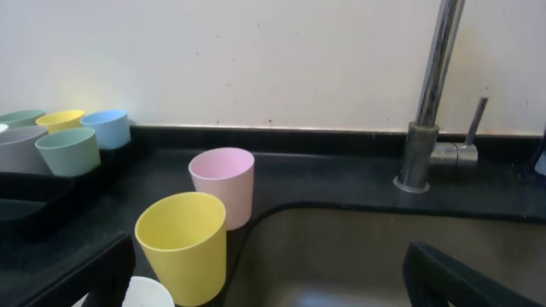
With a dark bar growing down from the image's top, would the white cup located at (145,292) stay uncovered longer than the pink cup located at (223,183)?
yes
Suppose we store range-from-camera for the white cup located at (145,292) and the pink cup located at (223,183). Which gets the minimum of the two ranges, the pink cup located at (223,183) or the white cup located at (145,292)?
the white cup
